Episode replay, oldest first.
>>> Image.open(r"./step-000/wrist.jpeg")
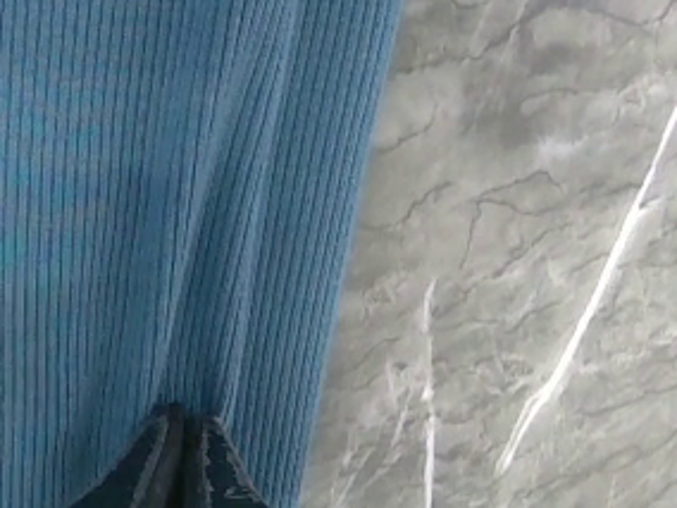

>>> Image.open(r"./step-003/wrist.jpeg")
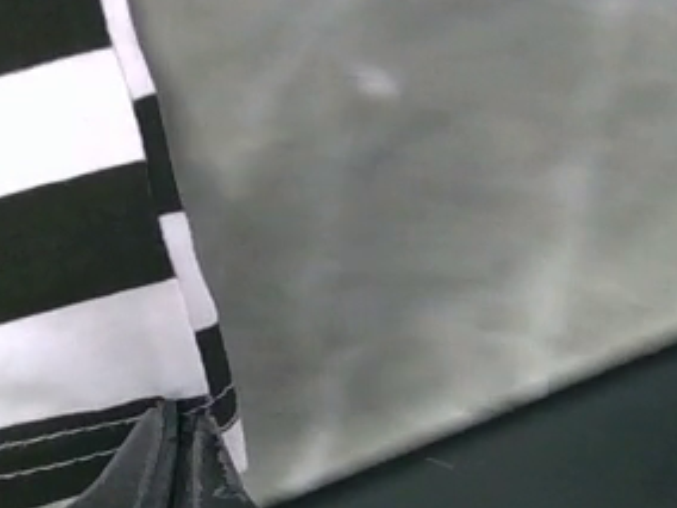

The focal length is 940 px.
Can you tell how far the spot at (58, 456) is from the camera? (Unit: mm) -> 163
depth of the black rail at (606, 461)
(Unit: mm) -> 212
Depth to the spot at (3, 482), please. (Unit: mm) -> 161
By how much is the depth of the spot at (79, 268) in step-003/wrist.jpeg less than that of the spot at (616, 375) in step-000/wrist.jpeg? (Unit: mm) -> 40
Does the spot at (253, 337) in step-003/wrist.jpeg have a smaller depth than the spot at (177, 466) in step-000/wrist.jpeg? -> No
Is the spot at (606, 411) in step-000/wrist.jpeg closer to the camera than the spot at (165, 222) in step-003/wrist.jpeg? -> No
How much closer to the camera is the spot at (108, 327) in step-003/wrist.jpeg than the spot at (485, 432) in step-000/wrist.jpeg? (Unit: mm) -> 24
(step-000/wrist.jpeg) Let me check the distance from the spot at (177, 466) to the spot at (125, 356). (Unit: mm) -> 29
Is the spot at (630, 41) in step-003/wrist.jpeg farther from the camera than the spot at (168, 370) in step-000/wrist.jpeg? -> Yes
